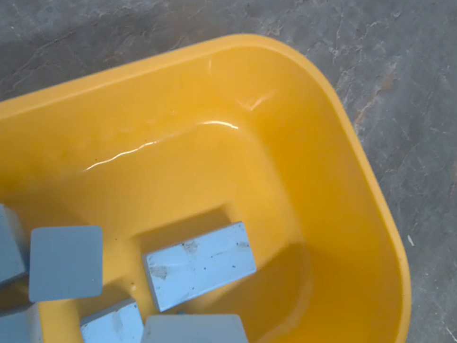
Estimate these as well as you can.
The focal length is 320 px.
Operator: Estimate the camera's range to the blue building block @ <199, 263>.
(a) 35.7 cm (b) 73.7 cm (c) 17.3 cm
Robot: c
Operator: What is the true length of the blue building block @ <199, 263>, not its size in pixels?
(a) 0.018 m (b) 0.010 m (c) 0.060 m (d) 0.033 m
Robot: c
